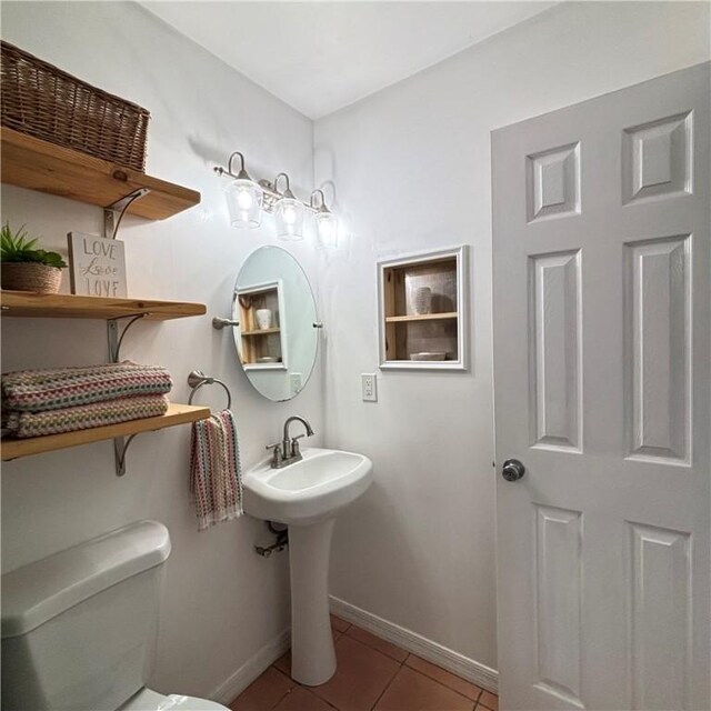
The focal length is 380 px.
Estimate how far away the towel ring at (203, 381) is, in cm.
132.1
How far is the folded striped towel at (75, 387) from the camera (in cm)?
88.7
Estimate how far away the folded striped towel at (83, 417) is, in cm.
88.2
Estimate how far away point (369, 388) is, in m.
1.728
